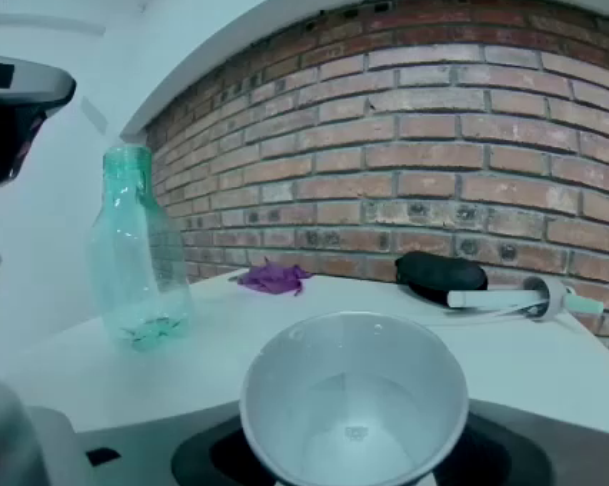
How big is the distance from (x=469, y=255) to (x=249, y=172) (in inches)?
23.62

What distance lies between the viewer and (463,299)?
0.224 meters

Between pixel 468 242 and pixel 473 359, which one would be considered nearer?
pixel 473 359

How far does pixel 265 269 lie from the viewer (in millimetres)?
450

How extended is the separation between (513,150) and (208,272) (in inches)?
37.90

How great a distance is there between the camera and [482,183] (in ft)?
1.035

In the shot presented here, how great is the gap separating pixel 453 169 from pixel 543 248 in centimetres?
23.2

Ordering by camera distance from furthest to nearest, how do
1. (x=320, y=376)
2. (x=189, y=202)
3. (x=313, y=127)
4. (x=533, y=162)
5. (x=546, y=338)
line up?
(x=189, y=202) > (x=313, y=127) > (x=533, y=162) > (x=546, y=338) > (x=320, y=376)

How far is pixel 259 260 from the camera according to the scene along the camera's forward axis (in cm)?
64.8

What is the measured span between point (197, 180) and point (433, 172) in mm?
767

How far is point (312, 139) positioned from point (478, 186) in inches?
14.84

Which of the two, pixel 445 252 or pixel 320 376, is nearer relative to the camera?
pixel 320 376

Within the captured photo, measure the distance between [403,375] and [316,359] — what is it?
4.1 centimetres

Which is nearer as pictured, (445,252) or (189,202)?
(445,252)

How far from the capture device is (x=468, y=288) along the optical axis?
0.233 m

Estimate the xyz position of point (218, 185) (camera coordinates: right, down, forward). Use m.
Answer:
(-0.287, -0.195, 0.727)

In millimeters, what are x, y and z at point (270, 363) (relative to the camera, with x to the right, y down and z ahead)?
(-15, 45, 75)

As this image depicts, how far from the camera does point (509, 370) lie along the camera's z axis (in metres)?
0.118

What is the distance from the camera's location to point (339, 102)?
0.467 meters

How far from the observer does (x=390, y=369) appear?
0.080 m

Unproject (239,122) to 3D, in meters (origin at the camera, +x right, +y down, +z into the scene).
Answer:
(-0.206, -0.370, 0.651)

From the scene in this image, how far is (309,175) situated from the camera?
0.524 meters

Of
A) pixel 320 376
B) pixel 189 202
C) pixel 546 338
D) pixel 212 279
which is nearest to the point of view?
pixel 320 376
